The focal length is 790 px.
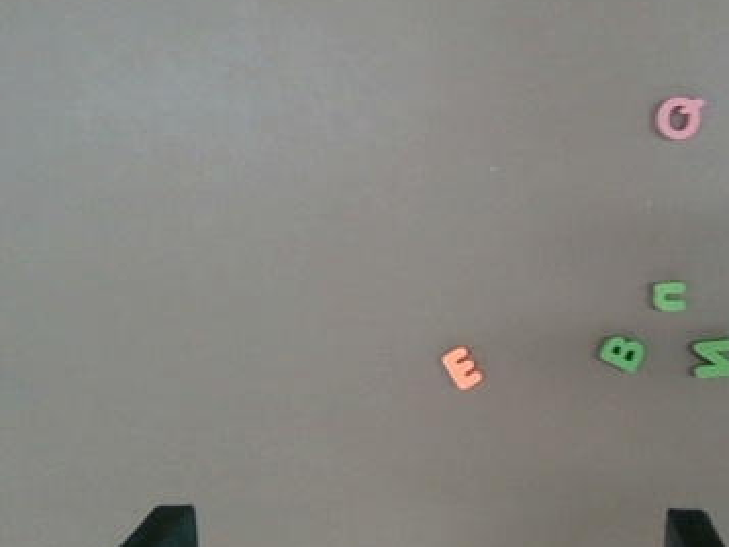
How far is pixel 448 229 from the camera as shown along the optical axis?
0.627m

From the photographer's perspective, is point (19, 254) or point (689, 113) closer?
point (689, 113)

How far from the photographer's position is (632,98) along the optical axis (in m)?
0.592

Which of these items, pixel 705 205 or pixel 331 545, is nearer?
pixel 705 205

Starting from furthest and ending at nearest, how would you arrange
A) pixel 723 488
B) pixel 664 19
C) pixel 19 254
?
pixel 19 254, pixel 723 488, pixel 664 19

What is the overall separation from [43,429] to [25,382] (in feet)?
0.137

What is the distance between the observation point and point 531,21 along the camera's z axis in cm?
59.3

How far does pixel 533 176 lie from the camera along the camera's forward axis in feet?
2.006

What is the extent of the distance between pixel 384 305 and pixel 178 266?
16.8cm

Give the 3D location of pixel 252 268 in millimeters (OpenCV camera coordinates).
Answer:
(-88, -4, 653)

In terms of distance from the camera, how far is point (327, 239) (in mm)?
641

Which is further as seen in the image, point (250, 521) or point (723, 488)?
point (250, 521)

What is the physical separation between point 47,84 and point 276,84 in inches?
7.01

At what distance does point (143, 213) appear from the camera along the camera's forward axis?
25.88 inches

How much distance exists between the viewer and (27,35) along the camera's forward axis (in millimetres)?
646

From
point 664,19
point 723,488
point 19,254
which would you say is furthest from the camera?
point 19,254

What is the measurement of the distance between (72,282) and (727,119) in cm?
53.8

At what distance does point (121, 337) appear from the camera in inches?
26.62

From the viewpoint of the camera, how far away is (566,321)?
2.053 ft

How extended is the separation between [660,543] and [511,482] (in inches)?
5.45

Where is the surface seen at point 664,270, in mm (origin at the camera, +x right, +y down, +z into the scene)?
(240, -2, 609)

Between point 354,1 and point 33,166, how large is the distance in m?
0.285

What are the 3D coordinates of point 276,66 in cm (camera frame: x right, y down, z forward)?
(-6.6, -16.1, 62.5)
